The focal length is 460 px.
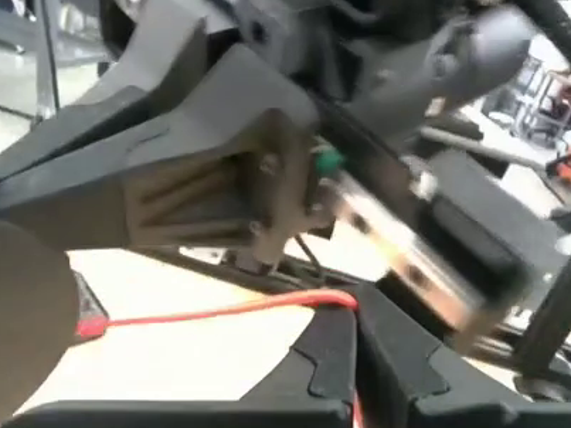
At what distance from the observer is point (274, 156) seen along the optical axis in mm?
112

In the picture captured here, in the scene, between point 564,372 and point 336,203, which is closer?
point 336,203

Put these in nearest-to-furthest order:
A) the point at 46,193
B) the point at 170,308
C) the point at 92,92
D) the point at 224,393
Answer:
the point at 46,193 → the point at 92,92 → the point at 224,393 → the point at 170,308

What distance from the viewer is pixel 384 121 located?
0.445 ft

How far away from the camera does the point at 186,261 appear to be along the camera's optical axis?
22.65 inches

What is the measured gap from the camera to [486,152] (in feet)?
2.98

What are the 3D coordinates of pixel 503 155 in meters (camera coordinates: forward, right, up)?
(0.912, 0.444, 0.120)

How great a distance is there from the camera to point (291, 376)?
6.3 cm

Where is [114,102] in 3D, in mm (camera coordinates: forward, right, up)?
(116, -42, 27)

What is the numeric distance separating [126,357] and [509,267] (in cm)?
41.2

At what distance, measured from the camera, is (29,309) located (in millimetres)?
100

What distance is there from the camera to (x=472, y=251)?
96 millimetres

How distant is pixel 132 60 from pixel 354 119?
6.1cm

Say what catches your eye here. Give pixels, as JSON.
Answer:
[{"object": "free red wire", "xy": [336, 301]}]

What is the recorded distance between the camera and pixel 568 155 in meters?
4.67

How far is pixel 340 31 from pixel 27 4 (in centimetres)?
383.9

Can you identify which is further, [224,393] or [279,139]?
[224,393]

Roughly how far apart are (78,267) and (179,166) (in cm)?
48.2
